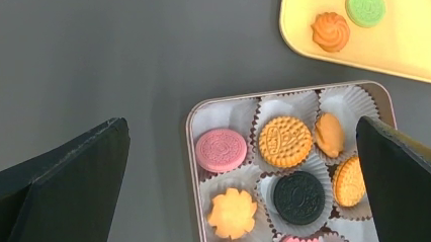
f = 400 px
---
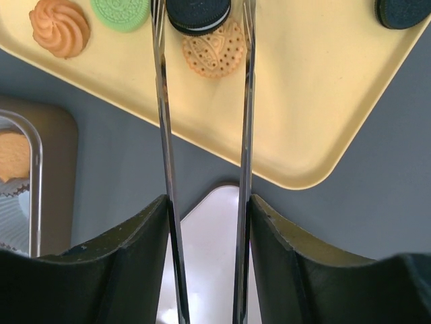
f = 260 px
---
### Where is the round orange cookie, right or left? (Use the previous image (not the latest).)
Right

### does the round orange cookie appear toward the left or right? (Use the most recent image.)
Left

